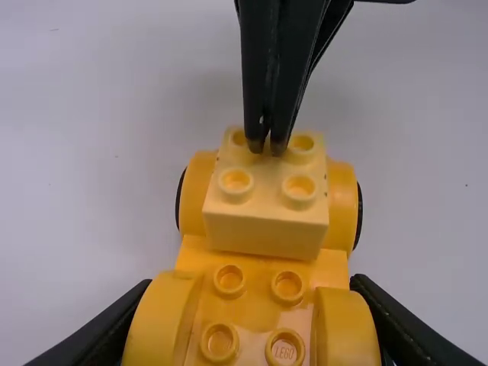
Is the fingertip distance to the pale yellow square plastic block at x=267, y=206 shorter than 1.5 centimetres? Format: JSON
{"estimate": false}

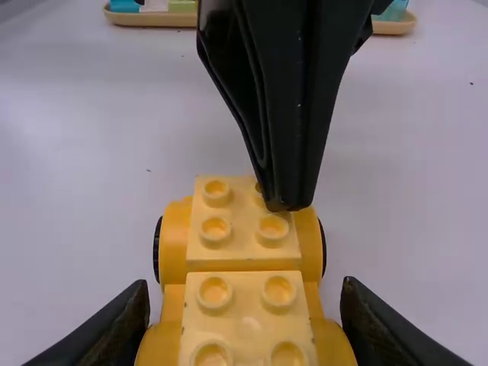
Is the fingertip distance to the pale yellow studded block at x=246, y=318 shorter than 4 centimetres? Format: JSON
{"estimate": true}

